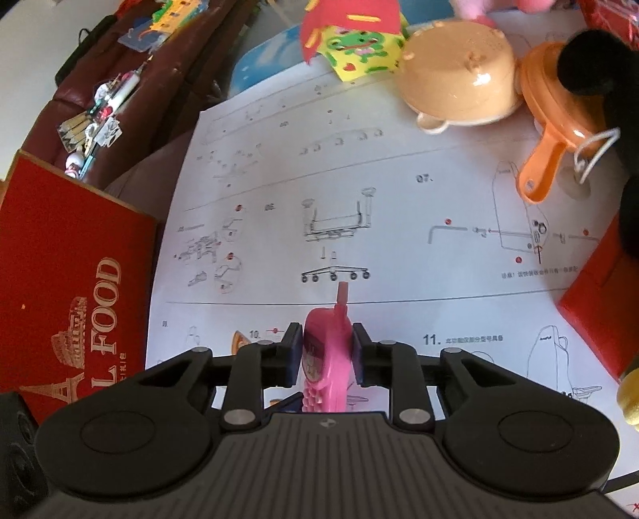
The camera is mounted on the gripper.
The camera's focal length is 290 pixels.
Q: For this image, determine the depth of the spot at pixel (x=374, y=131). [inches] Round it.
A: 9
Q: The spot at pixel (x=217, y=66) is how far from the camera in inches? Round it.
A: 52
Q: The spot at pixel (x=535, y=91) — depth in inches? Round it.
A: 5
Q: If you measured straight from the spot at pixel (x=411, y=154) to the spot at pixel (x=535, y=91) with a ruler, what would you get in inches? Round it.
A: 4
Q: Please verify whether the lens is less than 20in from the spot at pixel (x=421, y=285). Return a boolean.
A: true
